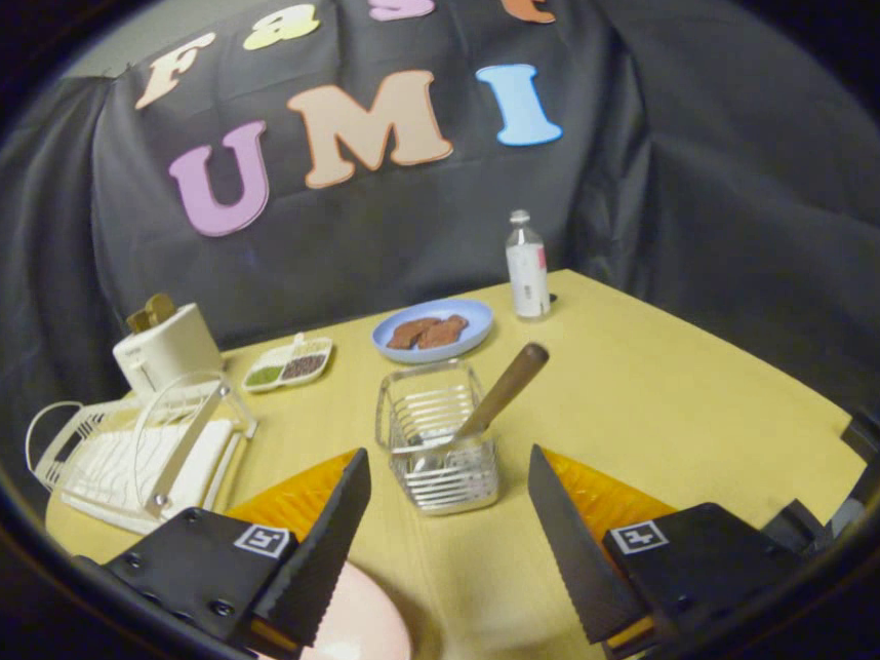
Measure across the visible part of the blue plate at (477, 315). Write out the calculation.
Physical size ≈ 20.2 cm
Opposite edges: (374, 344), (492, 318)
Size in pixels = sqrt((492 - 374)^2 + (344 - 318)^2) = 121 px
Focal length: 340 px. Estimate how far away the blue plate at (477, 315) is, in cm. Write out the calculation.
Depth = focal length * physical size / size in pixels = 340 * 20.2 / 121 = 56.8 cm
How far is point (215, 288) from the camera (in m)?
0.734
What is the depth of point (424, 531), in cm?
21.6
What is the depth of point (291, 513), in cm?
8.4
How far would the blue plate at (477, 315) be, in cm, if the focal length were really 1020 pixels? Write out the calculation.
Depth = focal length * physical size / size in pixels = 1020 * 20.2 / 121 = 170.3 cm
